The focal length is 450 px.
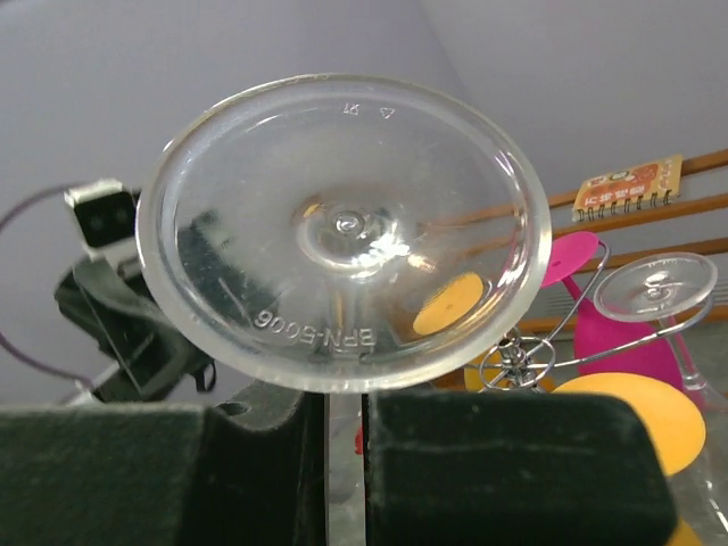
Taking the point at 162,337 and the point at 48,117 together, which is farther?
the point at 48,117

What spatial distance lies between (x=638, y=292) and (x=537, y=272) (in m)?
0.24

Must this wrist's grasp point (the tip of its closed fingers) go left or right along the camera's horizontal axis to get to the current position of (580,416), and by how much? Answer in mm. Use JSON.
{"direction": "right", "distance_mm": 18}

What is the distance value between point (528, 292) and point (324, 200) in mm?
52

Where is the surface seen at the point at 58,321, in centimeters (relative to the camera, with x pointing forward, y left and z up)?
(71.0, 50.4, -8.3)

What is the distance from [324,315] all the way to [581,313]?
0.35 meters

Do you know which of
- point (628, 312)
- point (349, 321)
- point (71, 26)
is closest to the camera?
point (349, 321)

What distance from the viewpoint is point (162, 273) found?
0.09 metres

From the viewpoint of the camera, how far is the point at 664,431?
21.3 cm

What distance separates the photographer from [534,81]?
0.77 metres

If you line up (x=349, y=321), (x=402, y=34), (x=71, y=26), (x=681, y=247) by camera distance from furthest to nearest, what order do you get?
1. (x=402, y=34)
2. (x=71, y=26)
3. (x=681, y=247)
4. (x=349, y=321)

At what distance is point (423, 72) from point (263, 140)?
86.0 cm

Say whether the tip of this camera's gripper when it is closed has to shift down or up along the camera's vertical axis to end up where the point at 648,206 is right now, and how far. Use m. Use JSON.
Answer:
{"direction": "up", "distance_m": 0.081}

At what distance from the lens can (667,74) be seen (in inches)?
23.11

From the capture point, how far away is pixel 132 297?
0.951ft

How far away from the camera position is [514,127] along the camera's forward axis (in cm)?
87.3

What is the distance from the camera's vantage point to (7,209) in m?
0.66

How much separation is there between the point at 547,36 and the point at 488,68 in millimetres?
149

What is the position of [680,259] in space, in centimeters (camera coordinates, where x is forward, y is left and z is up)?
(28.6, -19.9, 0.6)

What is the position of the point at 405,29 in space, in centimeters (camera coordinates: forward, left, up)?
(85.5, -6.3, 46.3)

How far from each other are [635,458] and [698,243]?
2.218ft

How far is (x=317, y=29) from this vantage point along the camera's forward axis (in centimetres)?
79.5

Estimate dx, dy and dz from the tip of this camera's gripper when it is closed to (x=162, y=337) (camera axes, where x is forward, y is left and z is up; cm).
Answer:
(13.0, 12.9, -2.6)

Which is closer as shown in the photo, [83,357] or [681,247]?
[681,247]

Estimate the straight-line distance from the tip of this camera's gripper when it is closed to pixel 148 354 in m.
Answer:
0.20

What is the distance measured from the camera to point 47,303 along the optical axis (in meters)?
0.70
